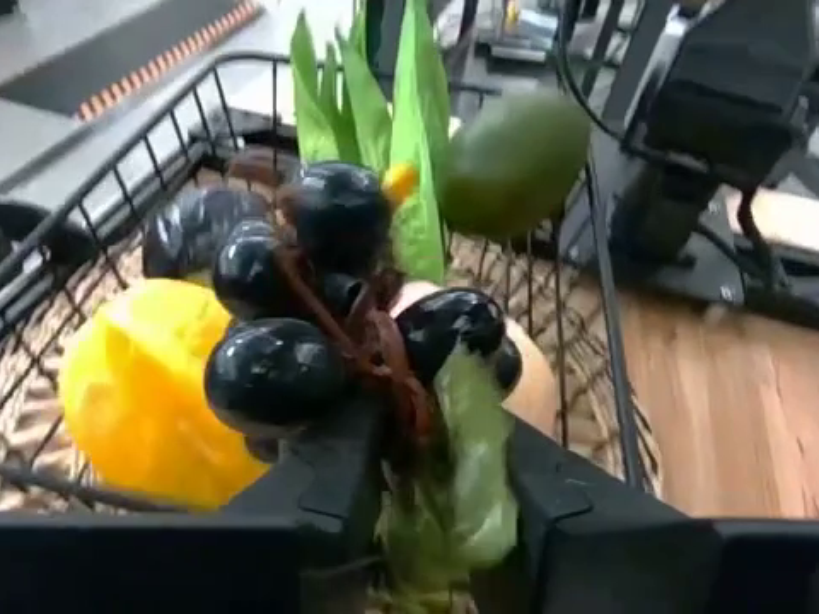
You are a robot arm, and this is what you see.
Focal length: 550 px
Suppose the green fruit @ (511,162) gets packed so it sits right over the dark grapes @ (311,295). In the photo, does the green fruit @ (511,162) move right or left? left
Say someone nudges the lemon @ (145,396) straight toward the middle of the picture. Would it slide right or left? right
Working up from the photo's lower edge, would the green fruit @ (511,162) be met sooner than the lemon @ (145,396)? no
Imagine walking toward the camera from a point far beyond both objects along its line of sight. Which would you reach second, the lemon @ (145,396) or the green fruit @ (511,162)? the lemon
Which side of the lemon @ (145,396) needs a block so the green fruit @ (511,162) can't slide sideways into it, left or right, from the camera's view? right
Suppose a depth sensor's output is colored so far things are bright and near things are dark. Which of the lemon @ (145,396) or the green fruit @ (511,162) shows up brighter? the green fruit
